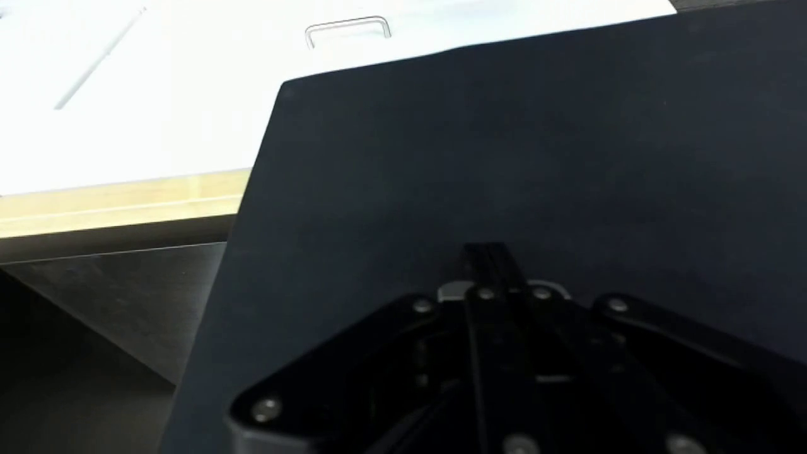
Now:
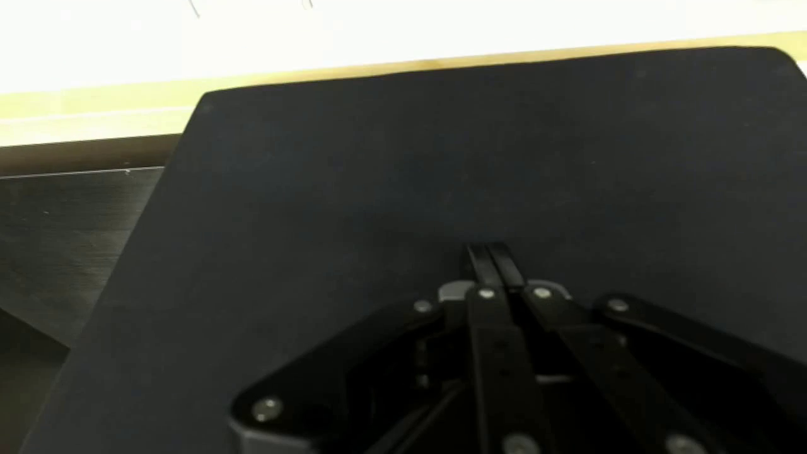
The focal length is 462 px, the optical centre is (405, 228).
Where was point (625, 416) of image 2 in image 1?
on the gripper
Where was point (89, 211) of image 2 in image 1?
[216, 270]
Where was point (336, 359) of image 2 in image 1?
on the gripper
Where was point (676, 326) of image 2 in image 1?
on the gripper
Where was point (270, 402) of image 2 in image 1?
on the gripper
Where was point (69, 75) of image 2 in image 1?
[198, 164]
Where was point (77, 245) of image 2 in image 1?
[199, 296]
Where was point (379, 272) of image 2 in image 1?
moved
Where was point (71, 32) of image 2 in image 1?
[190, 126]
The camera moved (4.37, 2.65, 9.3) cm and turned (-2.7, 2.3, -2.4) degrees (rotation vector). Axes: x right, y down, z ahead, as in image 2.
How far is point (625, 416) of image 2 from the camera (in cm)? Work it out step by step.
In image 1: it moves with the camera, so can't triangulate
Depth ≈ 7.7 cm
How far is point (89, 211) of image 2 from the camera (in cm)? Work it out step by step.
In image 1: (216, 270)
Lens distortion: small
Corrected for the turn = (216, 270) rotated by (2.7, -2.3, 2.4) degrees = (193, 240)
Disparity in x = 193 − 89 = 104 px
Pixels from centre = 193 − 405 = -212 px
Depth = (focal length × move right − pixels from centre × move ahead) / disparity = (462 × 4.37 − (-212) × 9.3) / 104 = (2018.94 − (-1971.6)) / 104 = 3990.54 / 104 = 38.4 cm
